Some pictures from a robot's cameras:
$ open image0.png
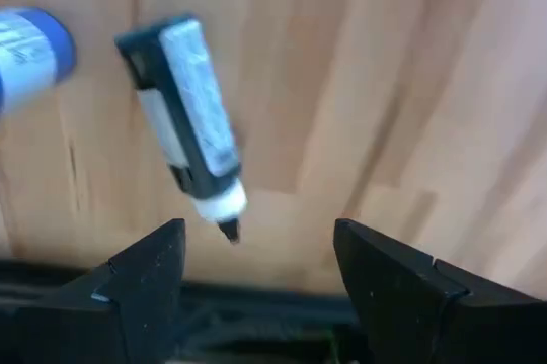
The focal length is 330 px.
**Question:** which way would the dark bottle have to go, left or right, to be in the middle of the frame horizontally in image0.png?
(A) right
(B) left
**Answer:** A

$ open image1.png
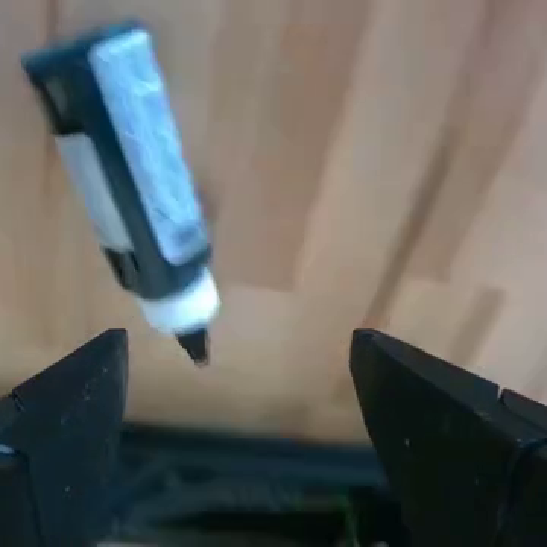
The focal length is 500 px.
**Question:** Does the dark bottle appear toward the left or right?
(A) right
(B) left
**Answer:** B

